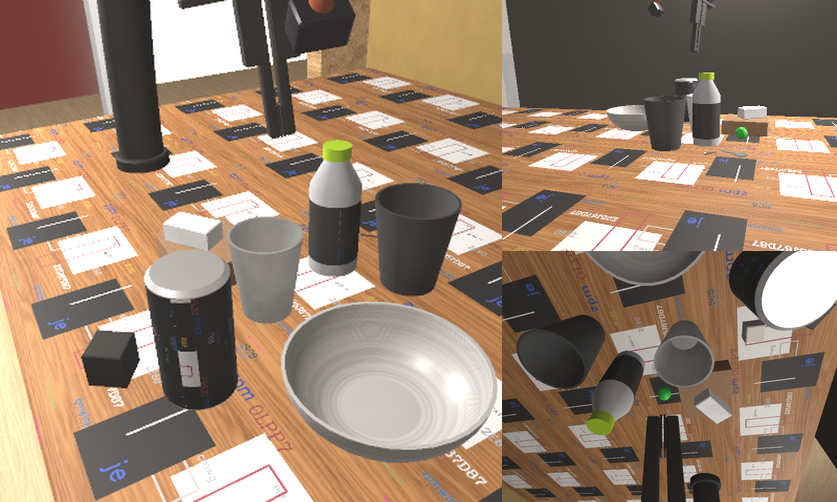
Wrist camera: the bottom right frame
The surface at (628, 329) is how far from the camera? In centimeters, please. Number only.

30.0

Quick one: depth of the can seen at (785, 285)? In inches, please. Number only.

5.6

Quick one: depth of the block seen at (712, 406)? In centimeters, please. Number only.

30.4

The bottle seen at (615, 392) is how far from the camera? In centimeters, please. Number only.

23.8

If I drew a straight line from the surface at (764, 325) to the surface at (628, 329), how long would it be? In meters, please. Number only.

0.204

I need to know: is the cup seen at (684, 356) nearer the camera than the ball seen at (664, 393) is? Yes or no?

yes

